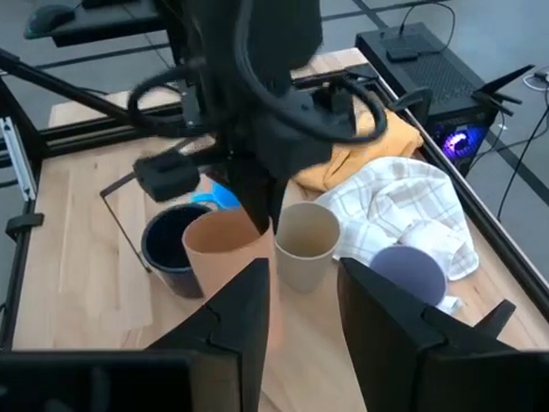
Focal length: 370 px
A robot computes the horizontal offset from the purple cup at pixel (403, 263) to the beige cup at pixel (308, 230) in image pixels, with x increasing rightward. Is that offset negative or positive?
[a] positive [b] negative
Answer: b
If the purple cup at pixel (403, 263) were stacked directly on top of the beige cup at pixel (308, 230), which way would the purple cup at pixel (403, 263) have to shift sideways in the image: left or right?
[a] right [b] left
Answer: b
